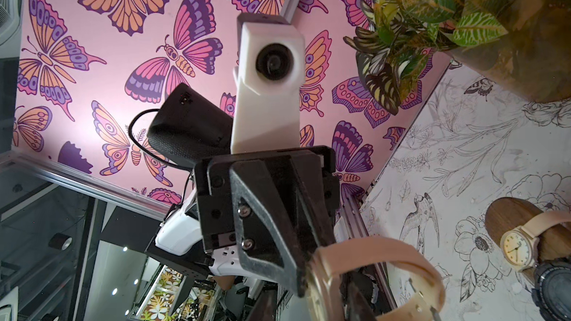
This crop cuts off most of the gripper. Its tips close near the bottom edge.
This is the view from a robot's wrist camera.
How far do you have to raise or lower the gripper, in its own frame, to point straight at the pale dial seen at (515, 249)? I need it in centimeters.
down: 8.1 cm
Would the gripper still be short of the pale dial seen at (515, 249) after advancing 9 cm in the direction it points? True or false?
true
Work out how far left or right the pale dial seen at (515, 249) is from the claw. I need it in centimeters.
right: 19.3 cm
